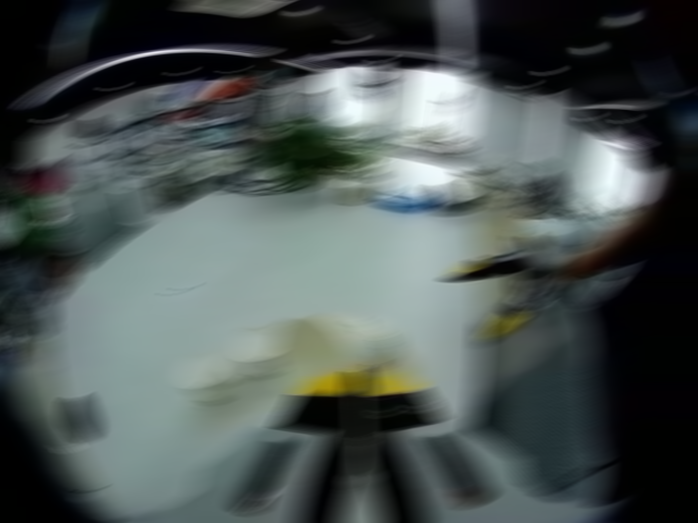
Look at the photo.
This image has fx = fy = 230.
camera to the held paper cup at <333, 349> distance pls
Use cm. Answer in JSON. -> {"value_cm": 13.2}
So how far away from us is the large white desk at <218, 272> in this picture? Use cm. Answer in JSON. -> {"value_cm": 47.8}
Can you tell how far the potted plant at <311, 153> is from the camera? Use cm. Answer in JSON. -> {"value_cm": 64.9}
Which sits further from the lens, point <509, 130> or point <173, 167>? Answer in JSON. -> {"value": "point <509, 130>"}
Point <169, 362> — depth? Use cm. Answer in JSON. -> {"value_cm": 27.6}
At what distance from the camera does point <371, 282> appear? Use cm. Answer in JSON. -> {"value_cm": 47.9}
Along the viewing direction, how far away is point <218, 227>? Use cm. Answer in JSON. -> {"value_cm": 66.1}
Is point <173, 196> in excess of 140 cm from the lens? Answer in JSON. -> {"value": true}
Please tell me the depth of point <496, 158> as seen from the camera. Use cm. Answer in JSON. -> {"value_cm": 408.2}
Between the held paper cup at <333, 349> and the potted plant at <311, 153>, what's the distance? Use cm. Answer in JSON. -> {"value_cm": 65.9}
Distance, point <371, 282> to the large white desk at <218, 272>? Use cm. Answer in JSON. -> {"value_cm": 35.5}
